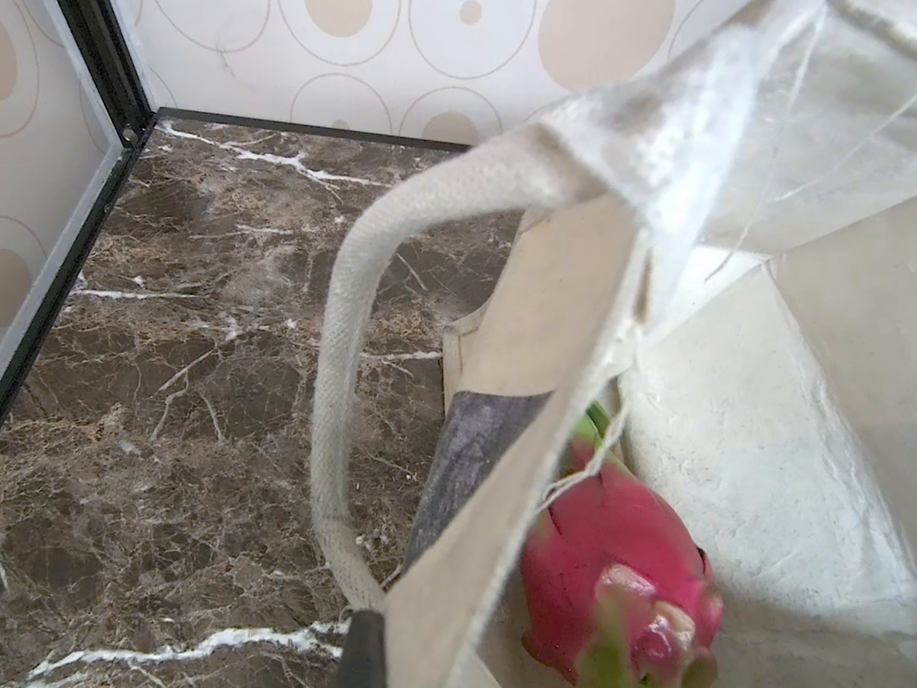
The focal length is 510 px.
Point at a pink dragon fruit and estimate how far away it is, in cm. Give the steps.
Location: (626, 605)
Opposite edges: (554, 668), (690, 537)
Size in pixels = √((690 − 554)² + (668 − 537)²) = 189 px
Real size ≈ 8.3 cm
Depth = focal length × real size / size in pixels = 510 × 8.3 / 189 = 22.4 cm
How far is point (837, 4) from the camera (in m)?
0.096
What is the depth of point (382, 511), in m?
0.315
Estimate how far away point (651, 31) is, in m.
0.418
